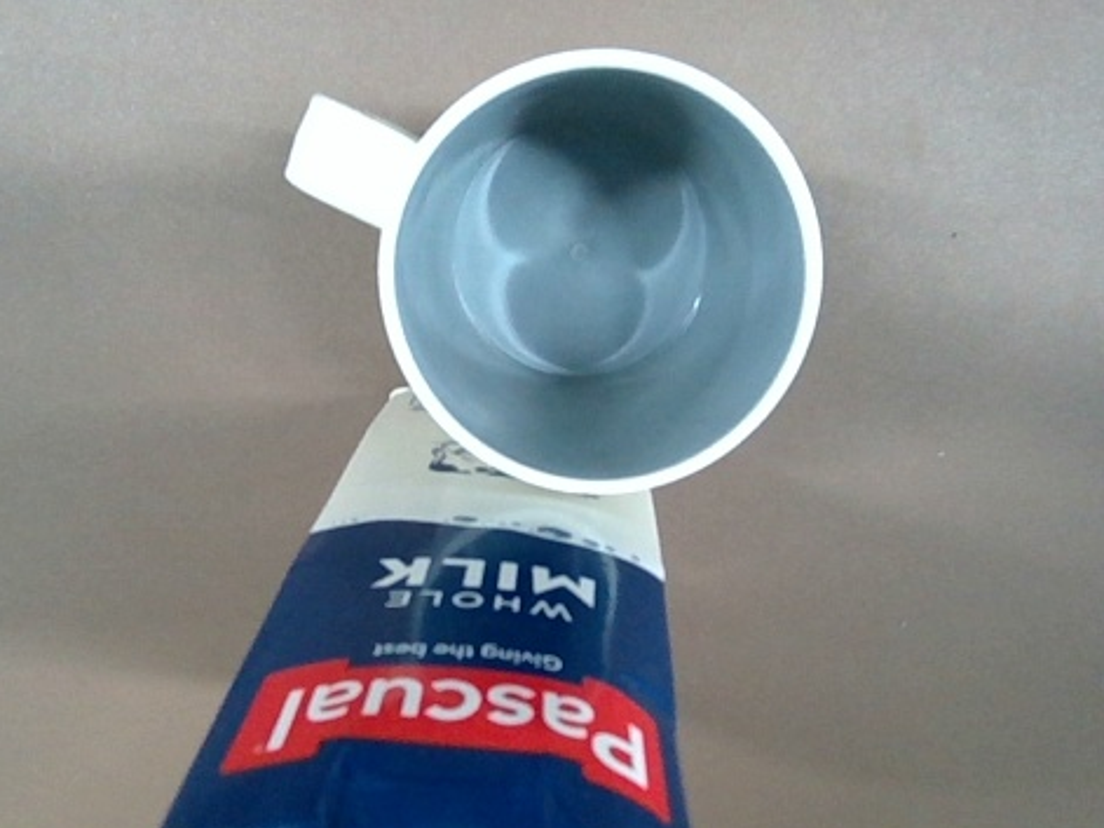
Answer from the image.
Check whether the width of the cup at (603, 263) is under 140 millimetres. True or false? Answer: true
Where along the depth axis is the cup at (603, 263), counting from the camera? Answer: 251 millimetres
